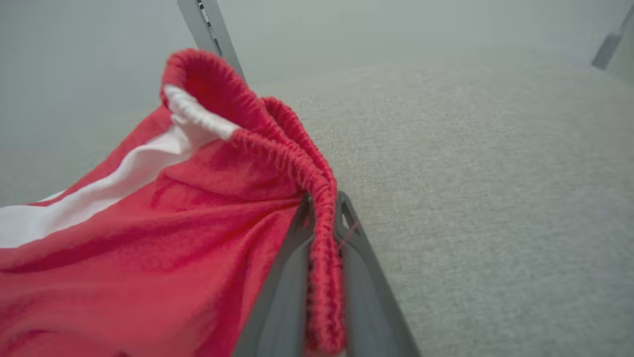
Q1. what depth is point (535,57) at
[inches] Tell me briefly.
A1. Close to 10.0 inches.

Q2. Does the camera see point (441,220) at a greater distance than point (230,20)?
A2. No

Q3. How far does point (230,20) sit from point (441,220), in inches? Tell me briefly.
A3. 22.2 inches

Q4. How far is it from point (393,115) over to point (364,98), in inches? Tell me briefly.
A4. Looks like 1.6 inches.

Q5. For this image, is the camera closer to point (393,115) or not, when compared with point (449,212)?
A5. No

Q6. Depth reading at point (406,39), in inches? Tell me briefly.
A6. Roughly 21.4 inches.

